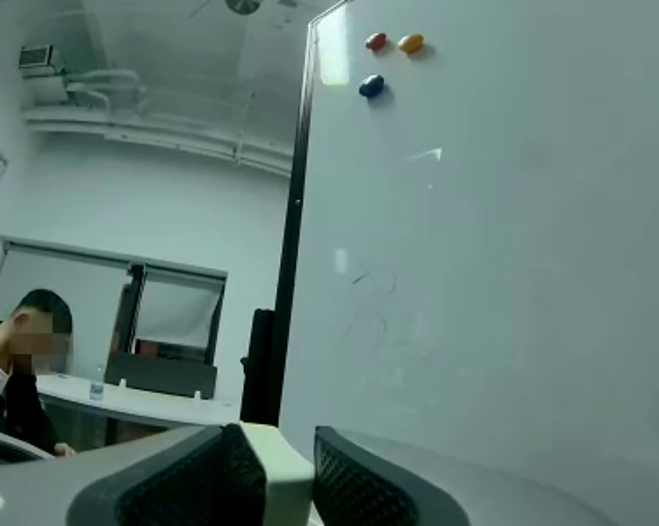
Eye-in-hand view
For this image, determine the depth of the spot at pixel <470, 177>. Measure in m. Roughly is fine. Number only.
0.18
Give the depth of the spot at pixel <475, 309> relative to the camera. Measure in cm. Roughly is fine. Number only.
15
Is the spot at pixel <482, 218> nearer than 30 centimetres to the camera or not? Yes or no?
yes
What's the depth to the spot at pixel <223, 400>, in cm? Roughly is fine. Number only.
169
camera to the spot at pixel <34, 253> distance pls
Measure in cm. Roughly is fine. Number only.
143
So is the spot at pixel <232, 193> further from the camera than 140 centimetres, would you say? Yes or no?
yes
